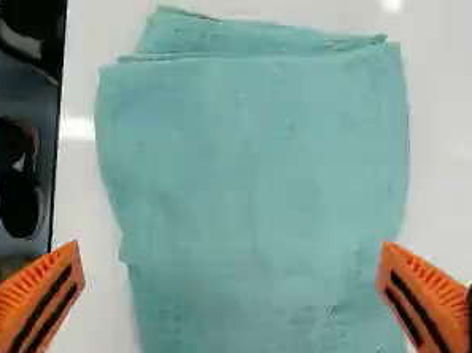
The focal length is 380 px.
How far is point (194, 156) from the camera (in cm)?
22.3
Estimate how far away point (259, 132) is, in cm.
22.7
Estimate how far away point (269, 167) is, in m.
0.23
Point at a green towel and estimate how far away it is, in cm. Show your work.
Location: (253, 137)
Edge pixels: (121, 226), (398, 226)
Size in pixels = 398 − 121 = 277 px
Actual size ≈ 16.6 cm
Distance from the camera = focal length × actual size ÷ size in pixels = 380 × 16.6 ÷ 277 = 22.8 cm
